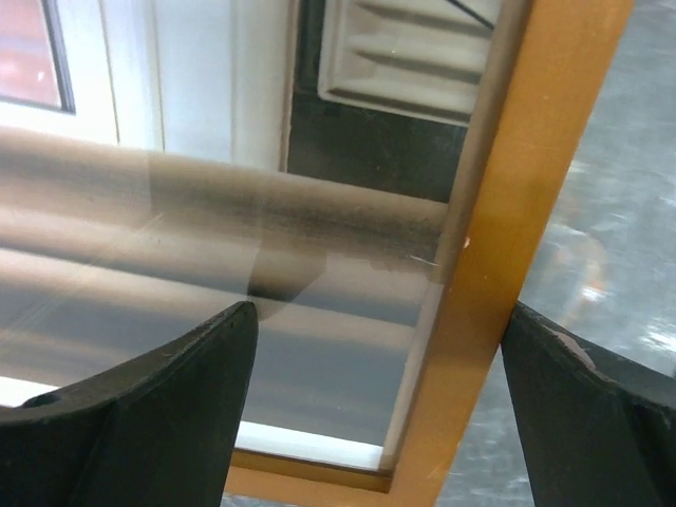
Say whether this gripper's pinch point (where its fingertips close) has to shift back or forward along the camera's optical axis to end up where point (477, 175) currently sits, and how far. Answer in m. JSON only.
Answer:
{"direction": "back", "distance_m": 0.028}

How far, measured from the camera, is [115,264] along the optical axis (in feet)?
0.514

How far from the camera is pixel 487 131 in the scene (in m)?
0.116

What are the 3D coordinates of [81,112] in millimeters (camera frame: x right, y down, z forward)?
(-70, -39, 133)

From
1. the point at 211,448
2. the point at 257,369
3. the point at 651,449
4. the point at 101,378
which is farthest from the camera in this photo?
the point at 257,369

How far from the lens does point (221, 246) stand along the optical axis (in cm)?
14.6

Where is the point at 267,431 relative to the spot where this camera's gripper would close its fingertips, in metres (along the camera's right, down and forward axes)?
(-0.041, 0.053, 0.040)

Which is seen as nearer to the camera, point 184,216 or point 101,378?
point 101,378

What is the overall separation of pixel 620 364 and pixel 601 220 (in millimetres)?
59

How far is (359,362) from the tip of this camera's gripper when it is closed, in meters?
0.024

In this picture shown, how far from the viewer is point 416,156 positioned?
0.124m

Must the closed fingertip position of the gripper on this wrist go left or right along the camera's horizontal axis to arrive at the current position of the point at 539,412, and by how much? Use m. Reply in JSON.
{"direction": "right", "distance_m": 0.037}

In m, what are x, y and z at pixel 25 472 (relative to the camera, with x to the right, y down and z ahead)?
(-0.037, 0.026, 0.058)

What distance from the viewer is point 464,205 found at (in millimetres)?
128

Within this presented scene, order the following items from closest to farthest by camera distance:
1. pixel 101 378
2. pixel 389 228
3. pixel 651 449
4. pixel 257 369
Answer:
pixel 651 449, pixel 101 378, pixel 389 228, pixel 257 369

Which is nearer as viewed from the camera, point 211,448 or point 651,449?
point 651,449

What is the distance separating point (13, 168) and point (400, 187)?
115mm

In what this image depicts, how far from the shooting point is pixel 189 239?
147mm

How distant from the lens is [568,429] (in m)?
0.090

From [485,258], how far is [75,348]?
0.507 feet

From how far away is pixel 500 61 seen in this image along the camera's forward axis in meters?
0.108

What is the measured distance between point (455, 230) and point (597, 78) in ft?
0.175

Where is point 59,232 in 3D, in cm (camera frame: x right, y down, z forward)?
(-8.8, -0.7, 15.4)

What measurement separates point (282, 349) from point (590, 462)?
107 millimetres

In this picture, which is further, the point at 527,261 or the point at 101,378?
the point at 527,261

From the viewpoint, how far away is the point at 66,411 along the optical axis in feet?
0.230

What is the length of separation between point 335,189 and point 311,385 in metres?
0.078
